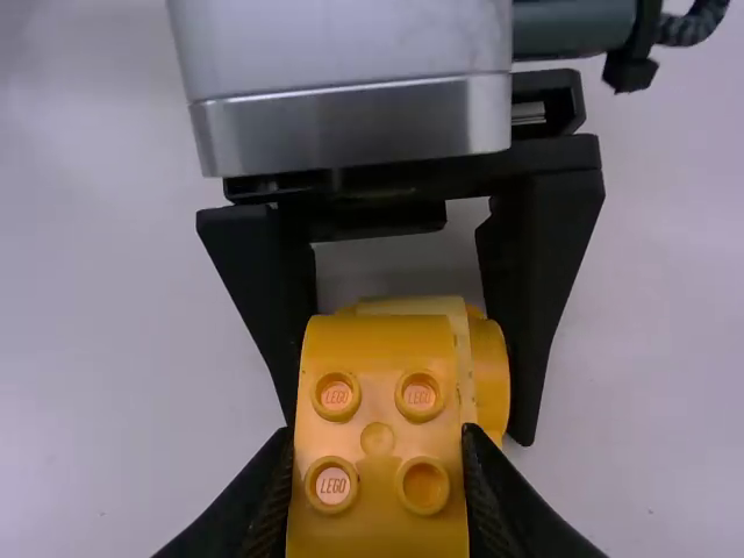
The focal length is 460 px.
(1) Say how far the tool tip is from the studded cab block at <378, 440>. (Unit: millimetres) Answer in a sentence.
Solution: The gap from the gripper tips to the studded cab block at <378, 440> is around 11 millimetres.
